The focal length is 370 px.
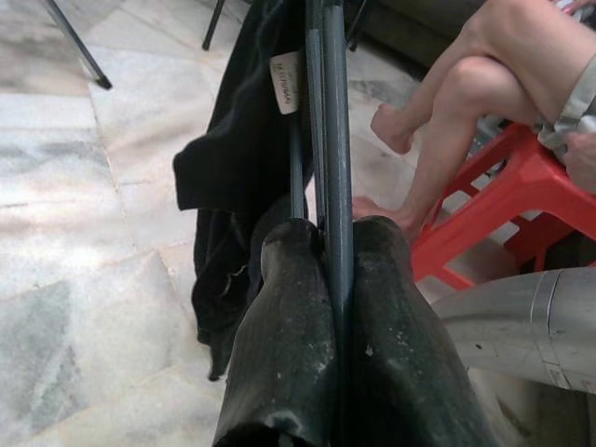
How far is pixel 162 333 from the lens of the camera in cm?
74.0

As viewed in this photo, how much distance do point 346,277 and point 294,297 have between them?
11 millimetres

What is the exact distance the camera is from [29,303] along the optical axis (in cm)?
71.6

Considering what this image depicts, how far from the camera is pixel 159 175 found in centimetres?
93.8

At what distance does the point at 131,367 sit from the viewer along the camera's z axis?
69.6 centimetres

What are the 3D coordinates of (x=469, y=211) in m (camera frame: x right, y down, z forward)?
(0.320, -0.021, 0.695)

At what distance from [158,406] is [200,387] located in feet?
0.257

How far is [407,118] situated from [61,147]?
84.9 centimetres

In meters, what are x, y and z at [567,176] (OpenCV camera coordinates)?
(0.414, -0.071, 0.568)

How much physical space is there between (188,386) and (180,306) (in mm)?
161

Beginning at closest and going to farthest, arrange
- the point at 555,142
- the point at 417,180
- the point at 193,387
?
the point at 555,142 < the point at 193,387 < the point at 417,180

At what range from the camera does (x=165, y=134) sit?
1010 mm

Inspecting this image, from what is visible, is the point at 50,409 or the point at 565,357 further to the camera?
the point at 50,409

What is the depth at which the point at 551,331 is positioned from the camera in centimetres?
31.8

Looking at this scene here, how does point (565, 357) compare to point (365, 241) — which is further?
point (565, 357)

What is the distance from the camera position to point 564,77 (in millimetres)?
554

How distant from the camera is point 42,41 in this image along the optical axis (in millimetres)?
1081

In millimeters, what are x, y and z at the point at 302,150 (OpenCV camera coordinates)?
(1, -25, 131)

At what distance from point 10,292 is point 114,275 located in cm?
18.6

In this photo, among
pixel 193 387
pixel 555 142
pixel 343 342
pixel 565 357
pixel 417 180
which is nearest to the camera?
pixel 343 342

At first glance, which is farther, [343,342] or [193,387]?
[193,387]

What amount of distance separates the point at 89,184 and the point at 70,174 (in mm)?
56

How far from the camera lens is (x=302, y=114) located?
0.127m
